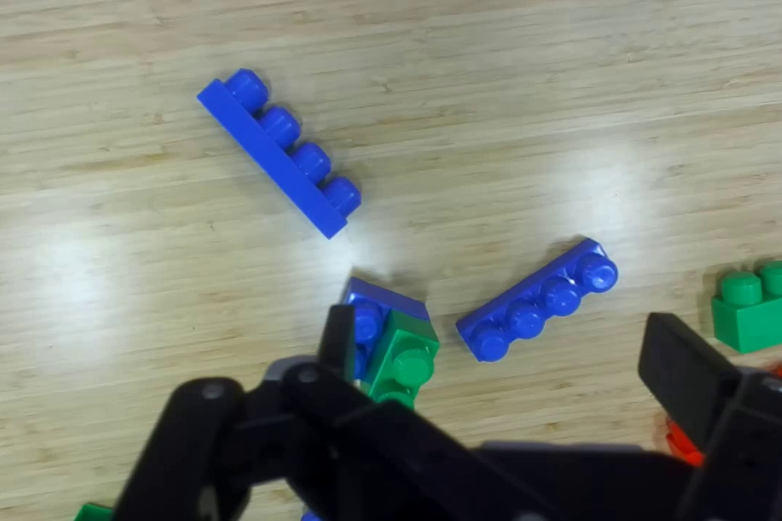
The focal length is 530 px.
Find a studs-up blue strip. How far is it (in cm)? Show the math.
Location: (538, 298)
Opposite edges: (468, 347), (608, 256)
Size in the image = √((608 - 468)² + (347 - 256)²) = 167 px
Physical size ≈ 12.3 cm
Distance = focal length · physical size / size in the image = 530 · 12.3 / 167 = 39.0 cm
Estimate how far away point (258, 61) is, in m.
0.370
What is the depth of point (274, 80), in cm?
37.4
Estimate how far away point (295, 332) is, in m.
0.422
